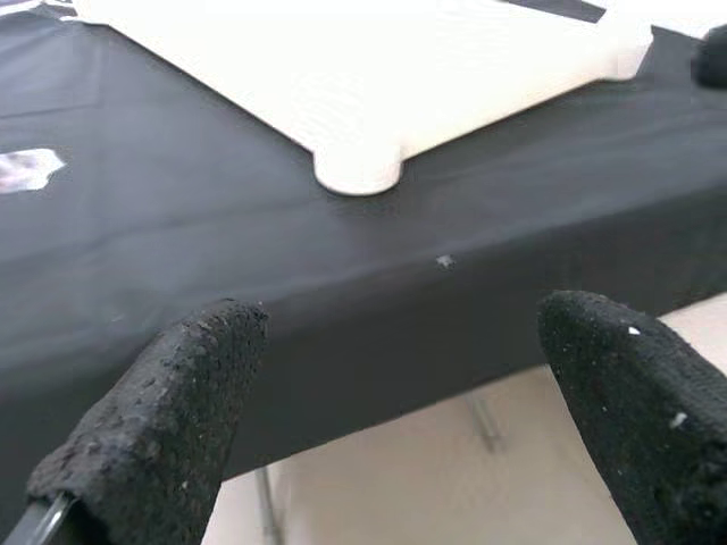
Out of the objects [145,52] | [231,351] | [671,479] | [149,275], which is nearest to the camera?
[671,479]

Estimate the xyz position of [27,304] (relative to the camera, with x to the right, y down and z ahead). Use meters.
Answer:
(-0.145, 0.012, 0.193)

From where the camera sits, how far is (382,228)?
0.773 ft

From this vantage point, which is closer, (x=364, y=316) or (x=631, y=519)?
(x=631, y=519)

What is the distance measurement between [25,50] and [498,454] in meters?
0.879

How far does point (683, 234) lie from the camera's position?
0.265m

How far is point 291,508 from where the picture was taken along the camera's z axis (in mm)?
792

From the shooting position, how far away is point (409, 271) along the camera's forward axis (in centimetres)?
21.9

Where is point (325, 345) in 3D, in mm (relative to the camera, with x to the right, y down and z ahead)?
(-20, 32, 213)

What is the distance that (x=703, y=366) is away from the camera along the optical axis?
67 mm

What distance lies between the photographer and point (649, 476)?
6.6 centimetres

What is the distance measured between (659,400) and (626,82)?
1.330ft

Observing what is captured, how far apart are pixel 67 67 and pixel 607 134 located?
0.451 m

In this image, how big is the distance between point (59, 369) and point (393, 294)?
0.140 meters

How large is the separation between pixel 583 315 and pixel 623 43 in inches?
14.33

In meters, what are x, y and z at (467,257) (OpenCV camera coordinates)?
(0.048, -0.009, 0.224)

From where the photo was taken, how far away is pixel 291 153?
28.4 centimetres

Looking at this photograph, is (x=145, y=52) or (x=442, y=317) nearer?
(x=442, y=317)

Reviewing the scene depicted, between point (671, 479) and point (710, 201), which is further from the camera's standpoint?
point (710, 201)

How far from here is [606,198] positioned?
0.841 feet

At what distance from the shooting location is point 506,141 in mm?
298

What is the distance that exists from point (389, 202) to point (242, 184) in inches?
3.32

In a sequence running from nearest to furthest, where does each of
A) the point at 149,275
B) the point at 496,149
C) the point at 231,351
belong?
the point at 231,351
the point at 149,275
the point at 496,149
